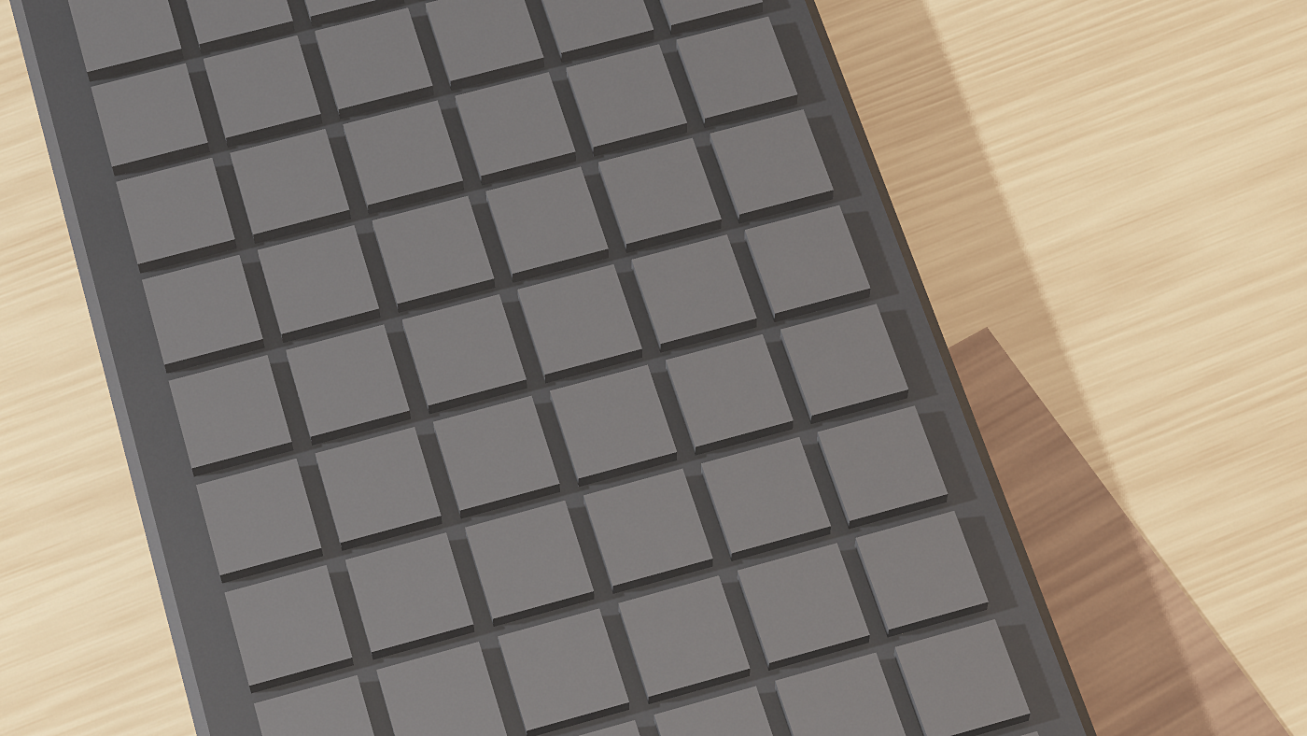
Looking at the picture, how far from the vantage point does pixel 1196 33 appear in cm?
59.7

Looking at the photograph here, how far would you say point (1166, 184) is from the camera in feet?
1.913

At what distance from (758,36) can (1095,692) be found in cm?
12.3

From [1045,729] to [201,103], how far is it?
0.174 metres

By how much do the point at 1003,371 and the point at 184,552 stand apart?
0.445 ft

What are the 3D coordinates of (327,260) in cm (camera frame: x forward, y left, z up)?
(55.6, 5.2, 1.7)

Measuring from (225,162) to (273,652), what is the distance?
8.9cm

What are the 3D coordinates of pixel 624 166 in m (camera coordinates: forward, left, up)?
(0.564, 0.005, 0.033)

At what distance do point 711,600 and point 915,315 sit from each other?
0.061 metres

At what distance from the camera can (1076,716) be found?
0.523m

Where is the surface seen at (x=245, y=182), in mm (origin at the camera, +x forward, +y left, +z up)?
(563, 66, 30)

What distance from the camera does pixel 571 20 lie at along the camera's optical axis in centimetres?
57.8

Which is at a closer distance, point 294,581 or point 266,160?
point 294,581

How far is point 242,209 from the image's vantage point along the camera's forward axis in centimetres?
56.4

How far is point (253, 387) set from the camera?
0.546 m

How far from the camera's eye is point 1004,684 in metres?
0.522

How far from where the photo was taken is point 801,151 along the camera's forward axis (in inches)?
22.27

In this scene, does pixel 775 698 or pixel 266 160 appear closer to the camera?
pixel 775 698

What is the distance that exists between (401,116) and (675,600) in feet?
0.319

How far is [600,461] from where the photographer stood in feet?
1.770
